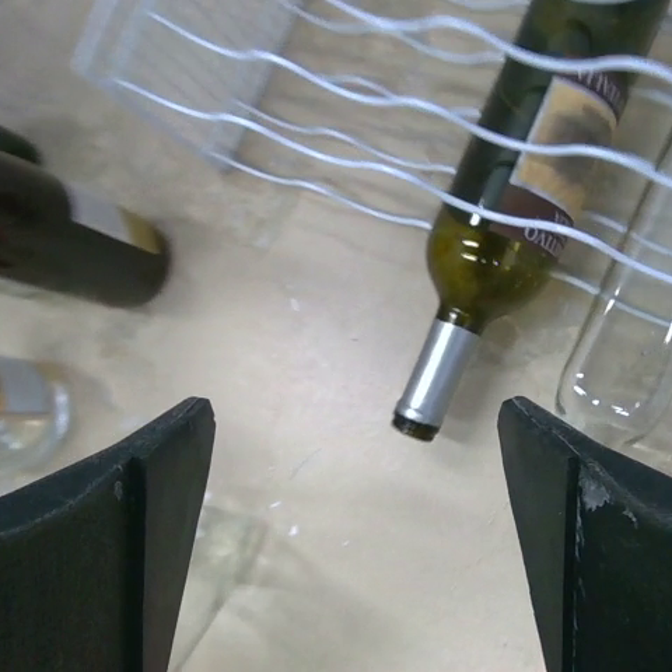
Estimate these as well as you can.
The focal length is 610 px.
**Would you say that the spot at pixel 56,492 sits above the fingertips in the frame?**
no

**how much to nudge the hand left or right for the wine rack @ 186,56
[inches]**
4.3 in left

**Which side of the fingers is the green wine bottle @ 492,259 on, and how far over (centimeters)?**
7.2 cm right

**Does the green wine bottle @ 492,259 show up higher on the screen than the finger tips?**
yes

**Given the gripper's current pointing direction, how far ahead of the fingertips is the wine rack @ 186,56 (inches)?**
12.0 in

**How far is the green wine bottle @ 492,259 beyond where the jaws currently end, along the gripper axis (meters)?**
0.160 m

